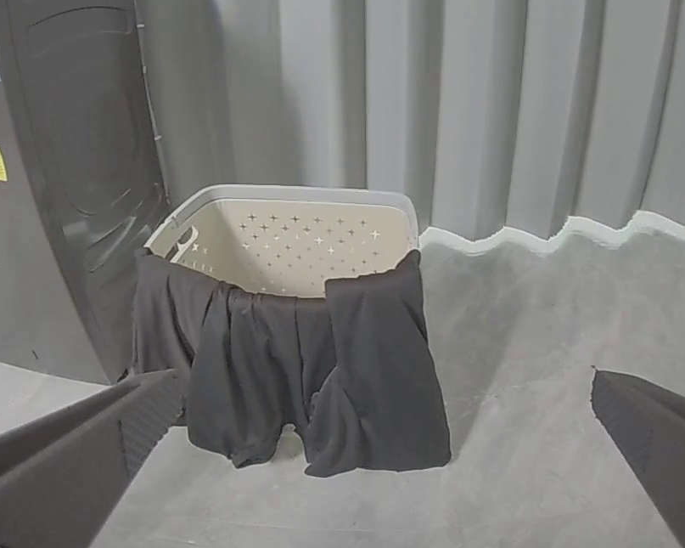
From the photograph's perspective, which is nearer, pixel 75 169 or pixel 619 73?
pixel 75 169

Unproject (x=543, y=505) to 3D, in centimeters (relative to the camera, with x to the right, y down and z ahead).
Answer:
(29.1, 36.4, 62.2)

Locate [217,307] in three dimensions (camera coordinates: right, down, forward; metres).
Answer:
(-0.157, 0.046, 0.563)

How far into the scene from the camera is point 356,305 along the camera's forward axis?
528mm

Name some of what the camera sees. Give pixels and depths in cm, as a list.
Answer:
- garment [289, 363]: 58.9 cm

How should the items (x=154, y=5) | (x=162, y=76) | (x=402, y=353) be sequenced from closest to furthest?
(x=402, y=353) < (x=154, y=5) < (x=162, y=76)

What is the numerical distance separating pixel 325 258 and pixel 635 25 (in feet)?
3.067

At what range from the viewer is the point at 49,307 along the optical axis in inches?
28.21

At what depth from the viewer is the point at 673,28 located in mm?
809

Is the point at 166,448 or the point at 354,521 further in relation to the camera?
the point at 166,448

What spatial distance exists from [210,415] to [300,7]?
85.1 cm

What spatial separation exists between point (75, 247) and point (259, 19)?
25.20 inches

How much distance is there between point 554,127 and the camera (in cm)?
98.2

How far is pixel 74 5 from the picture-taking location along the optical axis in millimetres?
573

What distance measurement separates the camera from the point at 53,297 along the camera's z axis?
27.64 inches

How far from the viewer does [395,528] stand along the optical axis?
2.059ft

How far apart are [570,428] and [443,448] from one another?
0.798 feet

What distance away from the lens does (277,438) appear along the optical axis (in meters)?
0.649
